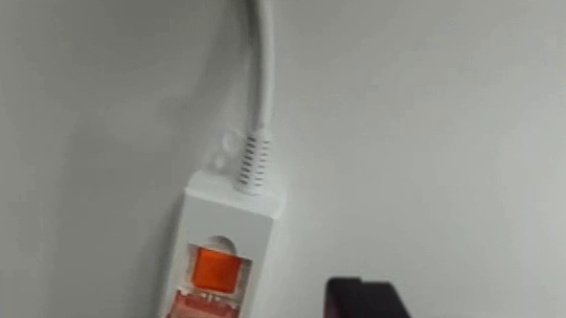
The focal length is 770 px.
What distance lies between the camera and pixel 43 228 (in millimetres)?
412

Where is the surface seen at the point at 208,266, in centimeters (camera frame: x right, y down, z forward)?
(-3.7, 5.3, 37.1)

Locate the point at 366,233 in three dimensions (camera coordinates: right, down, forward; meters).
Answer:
(0.043, 0.039, 0.396)

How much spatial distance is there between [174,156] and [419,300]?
0.486 ft

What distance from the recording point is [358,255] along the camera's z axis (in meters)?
0.399

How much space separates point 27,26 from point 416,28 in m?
0.189

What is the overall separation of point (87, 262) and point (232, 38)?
14.6cm

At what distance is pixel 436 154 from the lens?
384 mm

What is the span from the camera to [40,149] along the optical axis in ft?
1.311

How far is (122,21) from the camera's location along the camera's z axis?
1.248ft

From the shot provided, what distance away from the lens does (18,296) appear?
424 millimetres

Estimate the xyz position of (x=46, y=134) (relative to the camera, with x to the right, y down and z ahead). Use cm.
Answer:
(-12.4, -1.3, 39.7)

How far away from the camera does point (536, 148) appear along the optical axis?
379 millimetres

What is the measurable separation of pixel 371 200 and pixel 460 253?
0.053 meters

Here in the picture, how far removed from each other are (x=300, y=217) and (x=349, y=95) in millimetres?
66

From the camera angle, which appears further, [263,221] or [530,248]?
[530,248]

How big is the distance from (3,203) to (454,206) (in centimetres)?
23.8

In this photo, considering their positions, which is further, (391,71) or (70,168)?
(70,168)

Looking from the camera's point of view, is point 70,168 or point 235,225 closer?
point 235,225

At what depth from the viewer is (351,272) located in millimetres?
402

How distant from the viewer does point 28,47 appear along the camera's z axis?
387 millimetres
